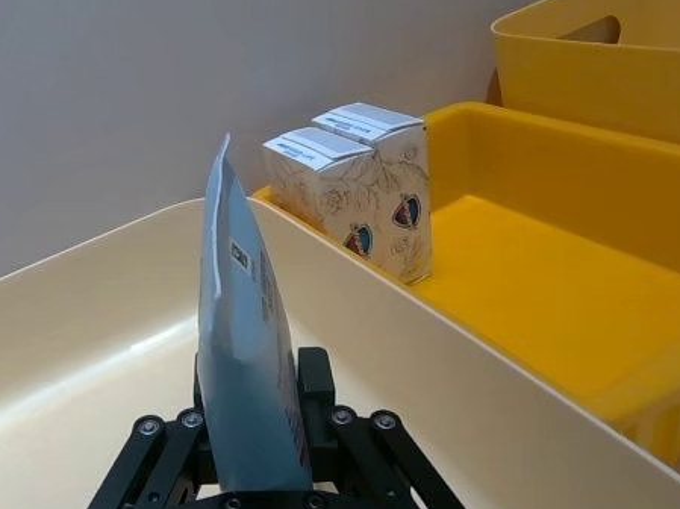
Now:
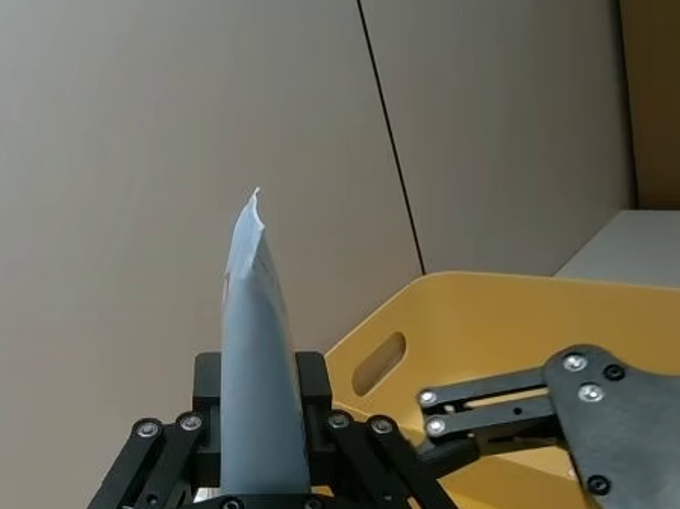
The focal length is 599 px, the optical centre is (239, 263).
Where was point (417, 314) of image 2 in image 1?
[642, 0]
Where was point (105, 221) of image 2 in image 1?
out of view
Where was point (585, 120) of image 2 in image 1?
out of view
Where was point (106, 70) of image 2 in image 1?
out of view
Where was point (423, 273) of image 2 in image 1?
out of view
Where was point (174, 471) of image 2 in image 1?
on the gripper
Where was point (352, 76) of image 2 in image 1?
out of view
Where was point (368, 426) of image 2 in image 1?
on the gripper
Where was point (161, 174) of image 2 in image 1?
out of view
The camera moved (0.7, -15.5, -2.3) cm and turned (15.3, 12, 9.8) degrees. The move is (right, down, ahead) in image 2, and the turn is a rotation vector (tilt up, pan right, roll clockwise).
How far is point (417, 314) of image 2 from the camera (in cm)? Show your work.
Match in image 1: (642, 0)
Lens distortion: too large to triangulate
Depth ≈ 55.7 cm
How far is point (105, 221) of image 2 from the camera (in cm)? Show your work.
Match in image 1: out of view, so can't triangulate
Depth ≈ 36.9 cm
